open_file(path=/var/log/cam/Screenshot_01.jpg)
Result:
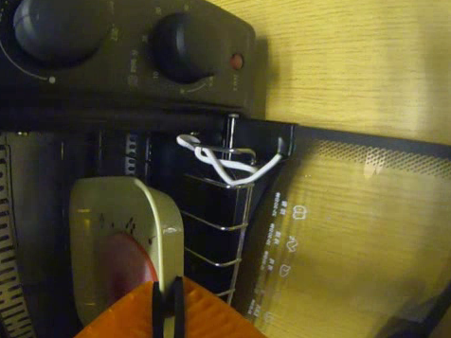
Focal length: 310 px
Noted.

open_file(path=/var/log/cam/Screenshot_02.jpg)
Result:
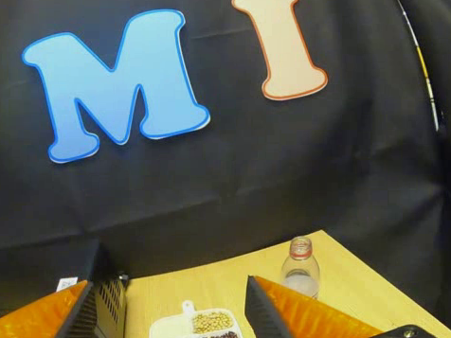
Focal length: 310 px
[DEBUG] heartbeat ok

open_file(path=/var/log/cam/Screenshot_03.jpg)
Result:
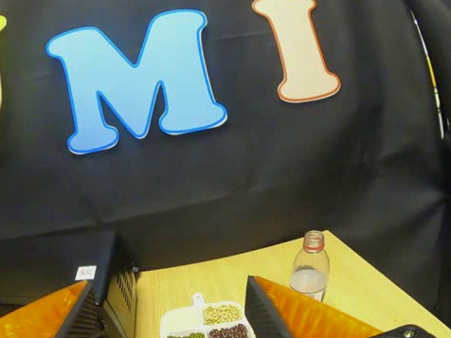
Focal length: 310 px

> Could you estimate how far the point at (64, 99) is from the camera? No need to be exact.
517 millimetres or so.
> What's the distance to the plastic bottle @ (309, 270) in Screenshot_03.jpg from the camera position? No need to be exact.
Roughly 405 millimetres.
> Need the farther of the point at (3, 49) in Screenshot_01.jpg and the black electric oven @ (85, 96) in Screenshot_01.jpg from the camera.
The black electric oven @ (85, 96) in Screenshot_01.jpg is deeper.
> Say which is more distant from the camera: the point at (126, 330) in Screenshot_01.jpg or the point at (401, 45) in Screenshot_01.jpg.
The point at (401, 45) in Screenshot_01.jpg is further away.
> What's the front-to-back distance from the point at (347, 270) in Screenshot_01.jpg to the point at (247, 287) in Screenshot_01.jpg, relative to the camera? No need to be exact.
It's 58 millimetres deeper.
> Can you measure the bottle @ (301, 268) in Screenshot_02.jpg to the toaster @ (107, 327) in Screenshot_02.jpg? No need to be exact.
Close to 292 millimetres.
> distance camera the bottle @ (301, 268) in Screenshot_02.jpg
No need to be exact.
The bottle @ (301, 268) in Screenshot_02.jpg sits about 384 millimetres away.
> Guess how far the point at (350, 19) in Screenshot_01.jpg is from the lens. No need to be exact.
The depth is 151 millimetres.
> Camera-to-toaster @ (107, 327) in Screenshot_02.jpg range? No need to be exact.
That's 365 millimetres.
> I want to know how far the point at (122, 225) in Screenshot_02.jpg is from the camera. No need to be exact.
It's 595 millimetres away.
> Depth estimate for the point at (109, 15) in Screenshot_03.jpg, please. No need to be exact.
Maybe 497 millimetres.
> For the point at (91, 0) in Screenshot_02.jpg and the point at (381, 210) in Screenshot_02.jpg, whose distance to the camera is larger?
The point at (381, 210) in Screenshot_02.jpg, I'd say.
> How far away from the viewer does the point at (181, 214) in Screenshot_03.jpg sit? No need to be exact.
I'd say 640 millimetres.
